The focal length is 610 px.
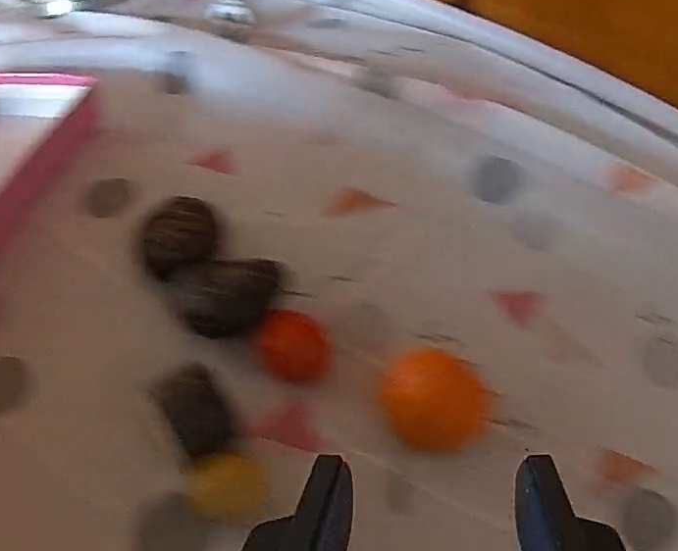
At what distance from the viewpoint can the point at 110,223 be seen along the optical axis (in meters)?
0.30

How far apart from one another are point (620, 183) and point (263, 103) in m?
0.22

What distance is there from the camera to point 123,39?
398 millimetres

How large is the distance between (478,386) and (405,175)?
160 millimetres

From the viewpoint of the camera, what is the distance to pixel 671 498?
218mm

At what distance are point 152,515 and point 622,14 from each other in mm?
421

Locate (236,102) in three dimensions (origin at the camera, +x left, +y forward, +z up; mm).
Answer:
(68, 374, 111)

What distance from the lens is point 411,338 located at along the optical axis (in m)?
0.27

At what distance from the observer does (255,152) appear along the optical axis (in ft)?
1.14

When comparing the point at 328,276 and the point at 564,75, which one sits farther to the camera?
the point at 564,75

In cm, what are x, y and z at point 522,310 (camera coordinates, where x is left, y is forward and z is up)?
(-8.9, 28.5, -1.7)

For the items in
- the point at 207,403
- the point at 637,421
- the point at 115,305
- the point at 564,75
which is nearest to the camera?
the point at 207,403

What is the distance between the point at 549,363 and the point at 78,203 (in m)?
0.26

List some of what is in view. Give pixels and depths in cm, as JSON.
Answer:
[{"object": "loose orange", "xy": [434, 399], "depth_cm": 21.5}]

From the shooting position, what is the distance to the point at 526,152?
33.5 centimetres

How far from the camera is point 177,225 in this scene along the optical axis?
0.28 m

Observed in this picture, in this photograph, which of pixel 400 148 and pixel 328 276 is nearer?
pixel 328 276

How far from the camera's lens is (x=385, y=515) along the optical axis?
0.703 ft
